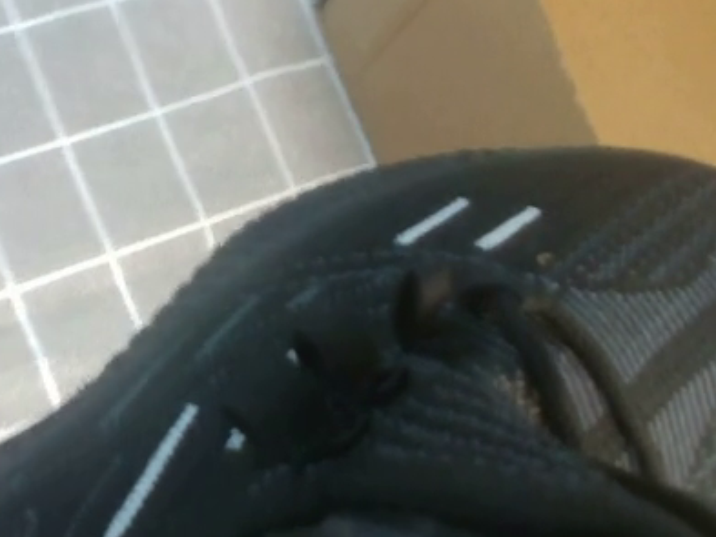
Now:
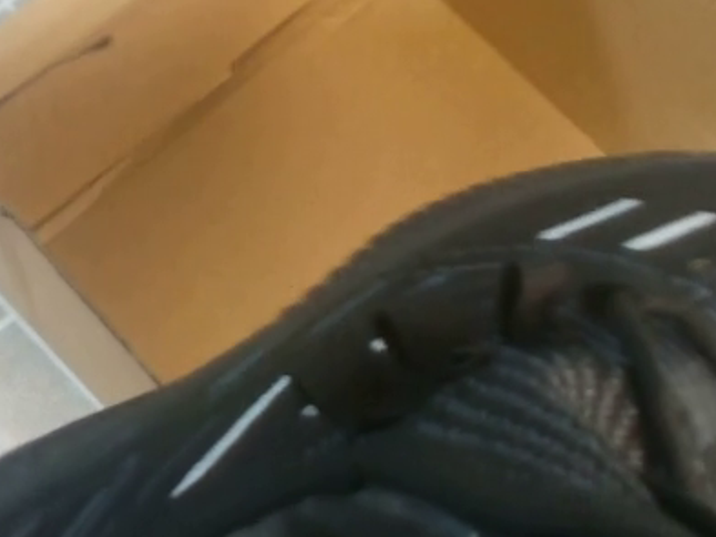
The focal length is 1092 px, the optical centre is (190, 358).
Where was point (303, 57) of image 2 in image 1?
out of view
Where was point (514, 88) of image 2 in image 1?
out of view
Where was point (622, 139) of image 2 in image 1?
out of view
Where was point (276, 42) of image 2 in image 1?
out of view
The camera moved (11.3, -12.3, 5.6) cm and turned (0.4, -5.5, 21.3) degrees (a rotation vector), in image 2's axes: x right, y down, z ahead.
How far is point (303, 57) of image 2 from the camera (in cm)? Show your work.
In image 1: out of view, so can't triangulate
Depth ≈ 41.9 cm
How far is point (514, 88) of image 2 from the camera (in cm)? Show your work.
In image 1: out of view, so can't triangulate
Depth ≈ 41.9 cm
